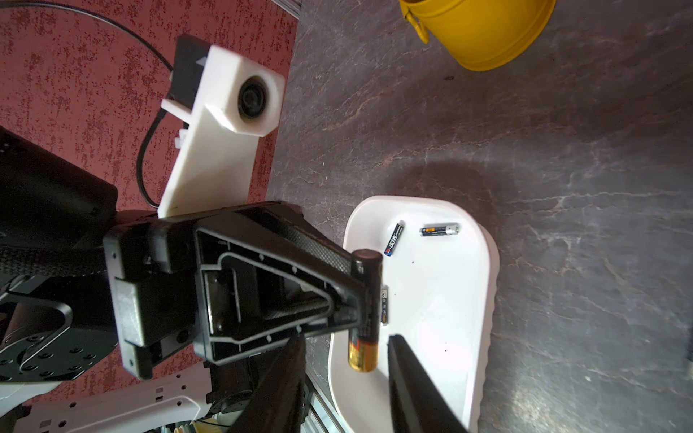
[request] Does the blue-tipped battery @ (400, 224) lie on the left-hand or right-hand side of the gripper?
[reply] right
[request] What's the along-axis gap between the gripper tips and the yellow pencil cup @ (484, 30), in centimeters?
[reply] 19.1 centimeters
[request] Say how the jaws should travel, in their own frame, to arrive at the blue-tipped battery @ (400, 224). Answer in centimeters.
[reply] right by 7.3 centimeters, then down by 6.5 centimeters, then forward by 21.0 centimeters
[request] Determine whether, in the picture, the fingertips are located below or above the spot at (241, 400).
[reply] above
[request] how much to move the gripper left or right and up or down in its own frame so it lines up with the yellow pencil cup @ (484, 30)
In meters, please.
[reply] right by 0.121 meters, then up by 0.125 meters
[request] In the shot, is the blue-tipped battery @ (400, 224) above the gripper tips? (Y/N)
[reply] Y
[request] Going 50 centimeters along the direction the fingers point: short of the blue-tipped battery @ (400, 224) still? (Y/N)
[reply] N
